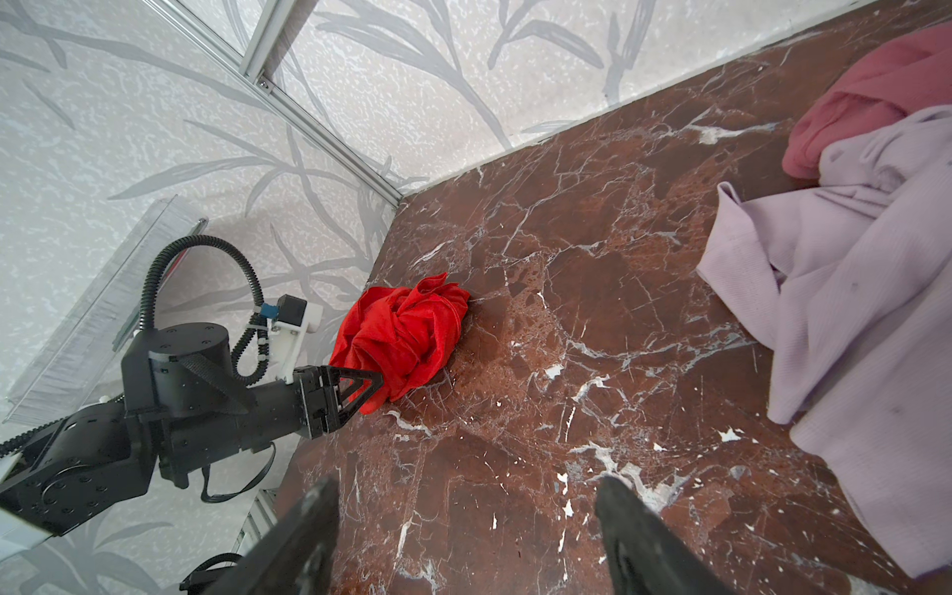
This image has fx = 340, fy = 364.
> Quick one: in the hand's frame, is the lilac cloth seen at 834,288 up or down from the tool line, and how far?
up by 0.6 cm
> Please say if the lilac cloth seen at 834,288 is on the left or right of the tool.
right
> From fingertips to the red cloth seen at 407,335, what's the distance?
about 37.4 cm
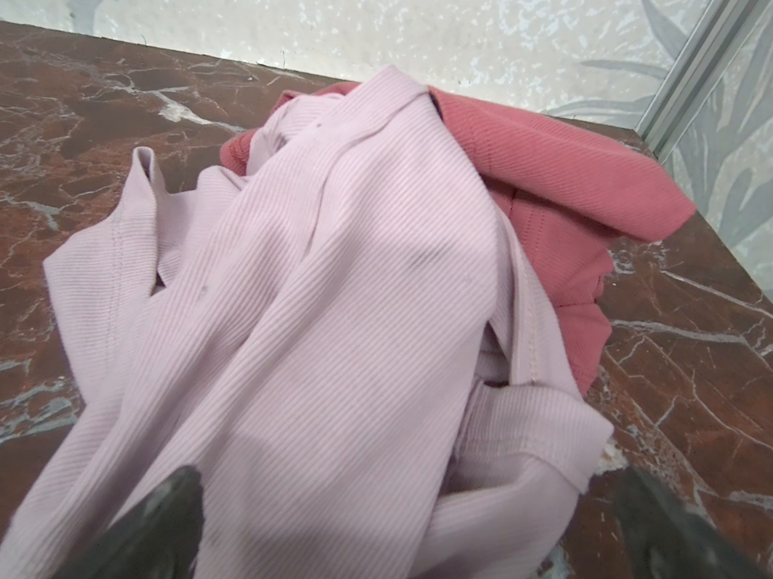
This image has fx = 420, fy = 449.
> Quick one: in the hand's frame, is the lilac cloth seen at 308,325 up or down from the tool line, and how far?
up by 1.5 cm
> Please say if the lilac cloth seen at 308,325 is on the left or right of the tool.
left
> From fingertips to the rose cloth seen at 565,177, what's the distance?
about 12.8 cm
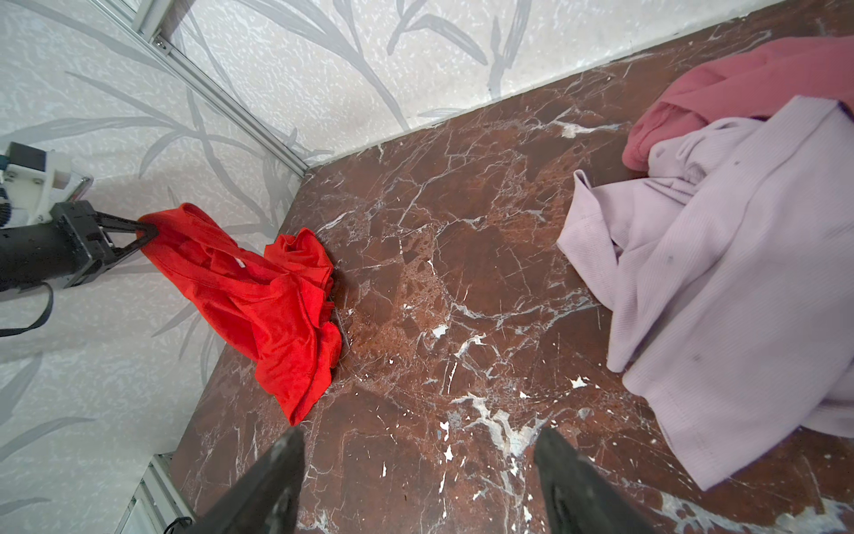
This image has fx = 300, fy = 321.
> Quick one: in the hand's frame, is the lilac cloth seen at 716,258 up or down from the tool line, and how far?
up by 0.7 cm
> Please say if the lilac cloth seen at 716,258 is on the left or right of the tool.
right
> From fingertips to the red cloth seen at 258,301, what's the distance?
about 42.5 cm
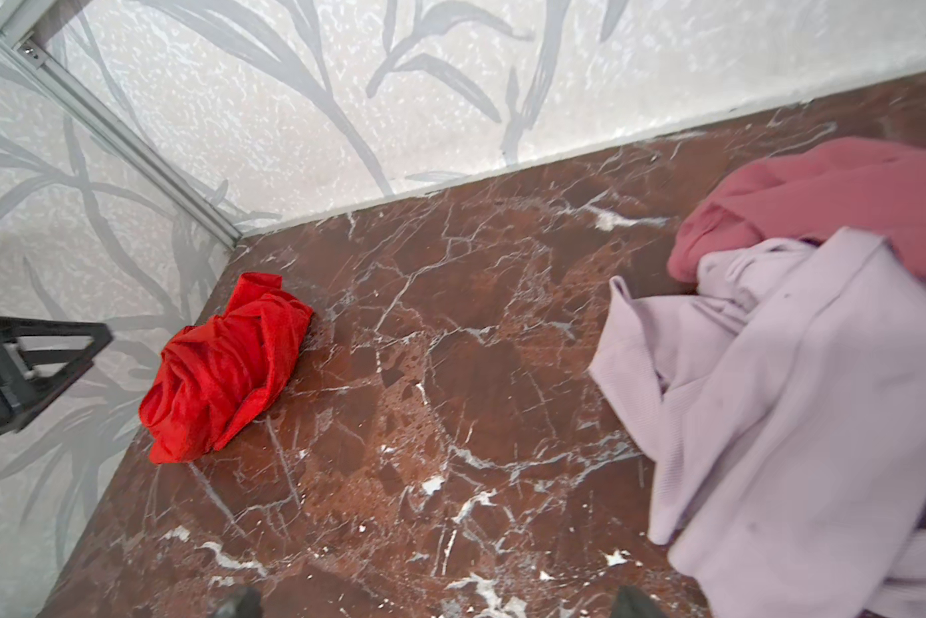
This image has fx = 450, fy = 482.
> Quick one: in the hand's frame, is the dusty rose-pink cloth seen at 914,201 up or down from the tool line, and how far?
up by 4.5 cm
> Please say if the dusty rose-pink cloth seen at 914,201 is on the left or right of the tool.
right
